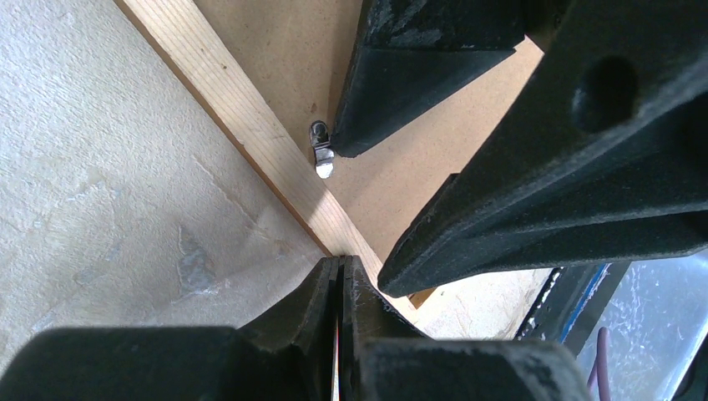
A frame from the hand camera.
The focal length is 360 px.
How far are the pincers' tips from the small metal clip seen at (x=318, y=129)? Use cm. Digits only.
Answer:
5.5
